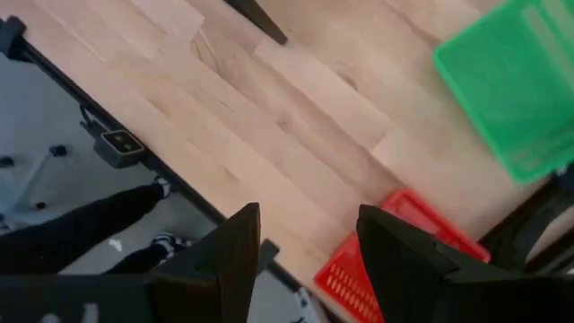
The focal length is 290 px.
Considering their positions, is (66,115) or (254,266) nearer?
(254,266)

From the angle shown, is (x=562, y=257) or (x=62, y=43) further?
(x=62, y=43)

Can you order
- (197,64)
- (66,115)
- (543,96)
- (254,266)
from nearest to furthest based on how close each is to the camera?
1. (254,266)
2. (543,96)
3. (197,64)
4. (66,115)

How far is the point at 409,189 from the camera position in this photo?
13.79 inches

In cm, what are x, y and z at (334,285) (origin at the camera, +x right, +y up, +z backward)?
(6.1, -14.7, -34.6)

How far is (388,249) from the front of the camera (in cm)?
8.1

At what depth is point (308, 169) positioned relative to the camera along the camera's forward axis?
1.229 feet

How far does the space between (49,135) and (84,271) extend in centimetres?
77.0

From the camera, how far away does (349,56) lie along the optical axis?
0.341 metres

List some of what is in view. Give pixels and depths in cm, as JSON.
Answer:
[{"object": "green basket", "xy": [511, 90], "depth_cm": 30.9}, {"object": "red basket", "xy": [353, 274], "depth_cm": 37.9}]

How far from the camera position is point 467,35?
27.4 centimetres

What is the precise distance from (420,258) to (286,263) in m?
0.357

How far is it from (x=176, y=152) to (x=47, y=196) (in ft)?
5.462

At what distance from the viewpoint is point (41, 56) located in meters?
0.438

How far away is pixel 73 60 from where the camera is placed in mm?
426

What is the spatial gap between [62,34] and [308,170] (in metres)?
0.411

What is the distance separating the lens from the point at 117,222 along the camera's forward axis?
1.004 m

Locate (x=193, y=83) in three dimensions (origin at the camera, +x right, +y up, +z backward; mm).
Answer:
(-122, 107, -390)
